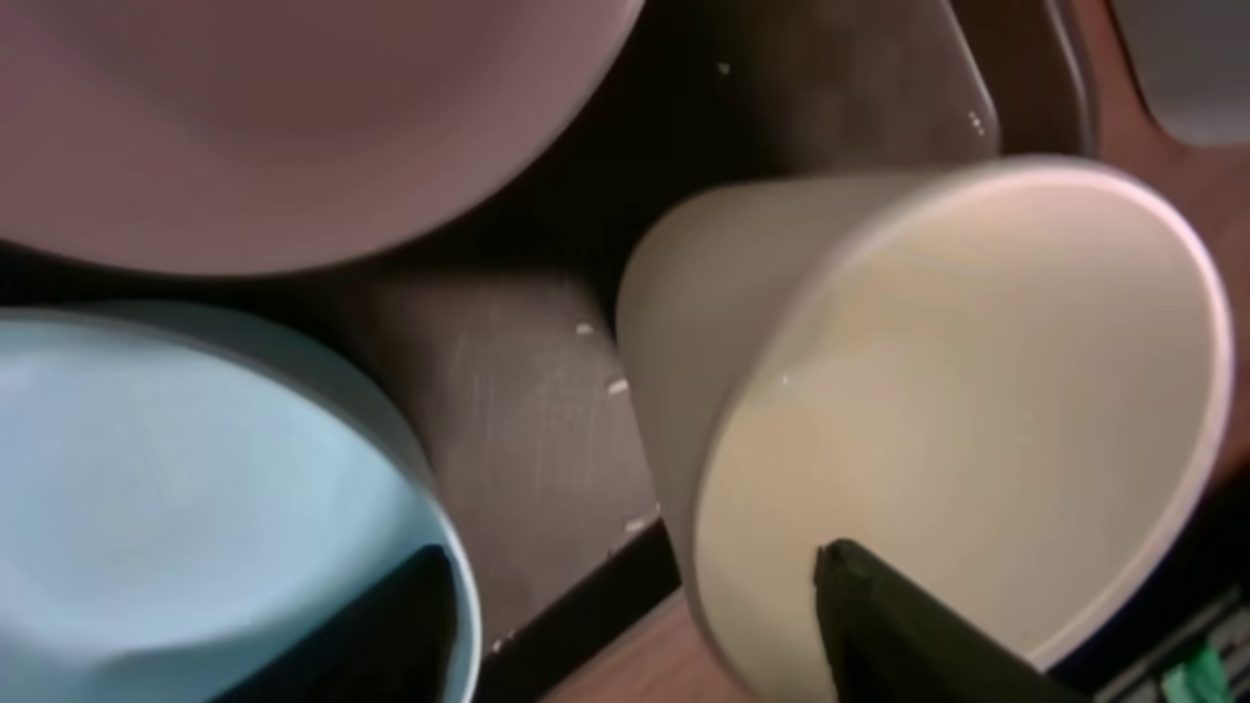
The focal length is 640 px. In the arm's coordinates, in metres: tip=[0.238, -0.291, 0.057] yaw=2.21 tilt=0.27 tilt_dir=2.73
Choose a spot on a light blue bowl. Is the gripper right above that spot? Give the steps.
Light blue bowl: at (178, 491)
Going straight down, the gripper lands at: (566, 414)
Offset right in the picture: about -0.083 m
Offset up in the picture: about -0.007 m
Picture right, in the arm's axes = (cos(yaw), sin(yaw)) = (cos(2.21), sin(2.21)) = (-0.597, 0.803)
Picture up, in the arm's axes = (-sin(yaw), cos(yaw)) = (-0.803, -0.597)
Move = offset right * picture right + offset up * picture up = -0.083 * (-0.597, 0.803) + (-0.007) * (-0.803, -0.597) = (0.055, -0.062) m
Goal = tip + move = (0.238, -0.291) + (0.055, -0.062) = (0.293, -0.353) m
Distance to move = sqrt(0.055^2 + (-0.062)^2) = 0.083 m
Lined up (within 0.02 m)? 0.083 >= 0.02, so no
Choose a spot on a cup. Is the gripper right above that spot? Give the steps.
Cup: at (958, 372)
Going straight down, the gripper lands at: (566, 414)
Offset right in the picture: about 0.062 m
Offset up in the picture: about 0.025 m
Picture right, in the arm's axes = (cos(yaw), sin(yaw)) = (cos(2.21), sin(2.21)) = (-0.597, 0.803)
Picture up, in the arm's axes = (-sin(yaw), cos(yaw)) = (-0.803, -0.597)
Move = offset right * picture right + offset up * picture up = 0.062 * (-0.597, 0.803) + 0.025 * (-0.803, -0.597) = (-0.057, 0.035) m
Goal = tip + move = (0.238, -0.291) + (-0.057, 0.035) = (0.181, -0.256) m
Distance to move = sqrt((-0.057)^2 + 0.035^2) = 0.067 m
Lined up (within 0.02 m)? 0.067 >= 0.02, so no
